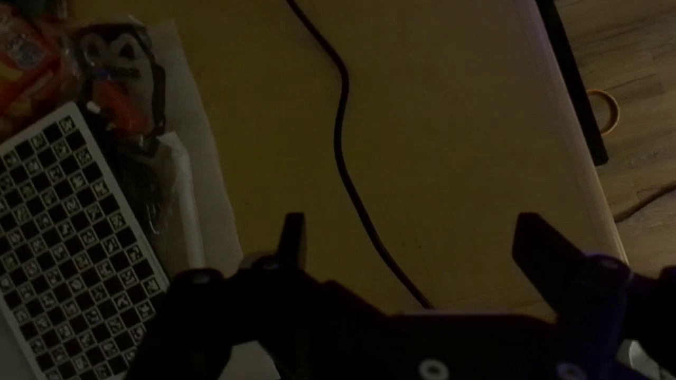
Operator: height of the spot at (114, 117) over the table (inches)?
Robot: approx. 1.6 inches
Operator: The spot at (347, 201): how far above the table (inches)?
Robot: approx. 0.0 inches
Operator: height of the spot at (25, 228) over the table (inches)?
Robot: approx. 1.5 inches
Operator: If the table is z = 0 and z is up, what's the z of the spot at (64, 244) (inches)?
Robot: approx. 1.4 inches
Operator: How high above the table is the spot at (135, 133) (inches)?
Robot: approx. 1.3 inches
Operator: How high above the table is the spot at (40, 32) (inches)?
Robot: approx. 1.8 inches
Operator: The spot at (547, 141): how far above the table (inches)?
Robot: approx. 0.0 inches
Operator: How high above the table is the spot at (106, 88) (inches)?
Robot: approx. 2.1 inches
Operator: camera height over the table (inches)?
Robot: approx. 16.6 inches
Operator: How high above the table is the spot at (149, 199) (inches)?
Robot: approx. 1.1 inches
